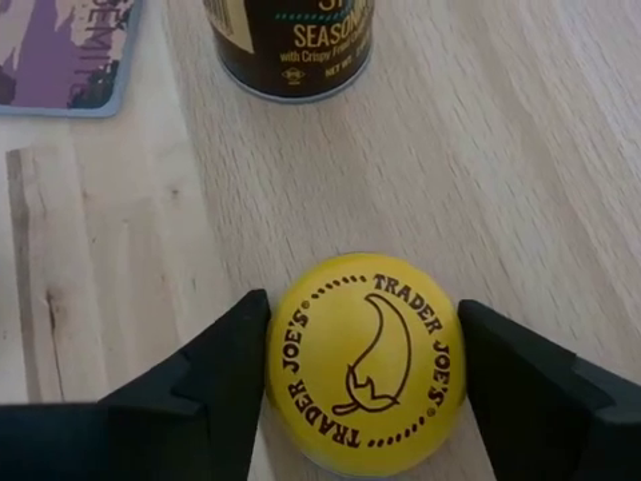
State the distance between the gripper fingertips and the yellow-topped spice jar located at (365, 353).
15 mm
